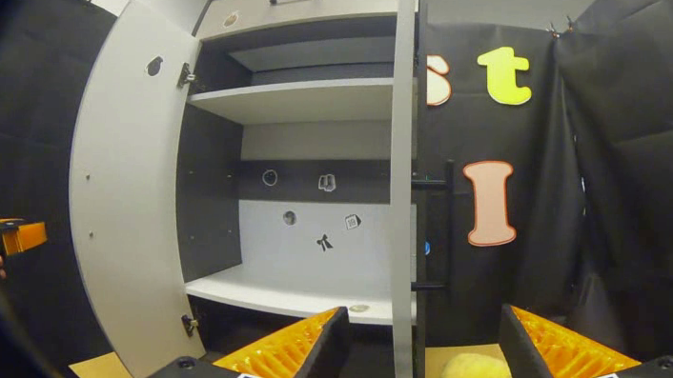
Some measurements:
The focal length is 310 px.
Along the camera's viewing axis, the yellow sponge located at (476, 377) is 47.8 centimetres out.
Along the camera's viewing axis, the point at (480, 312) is 81.2 centimetres out.
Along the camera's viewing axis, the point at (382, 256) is 73.4 centimetres out.
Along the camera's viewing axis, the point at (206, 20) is 57.9 centimetres out.
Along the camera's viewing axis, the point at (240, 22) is 54.7 centimetres out.
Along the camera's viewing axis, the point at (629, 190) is 47.6 centimetres out.
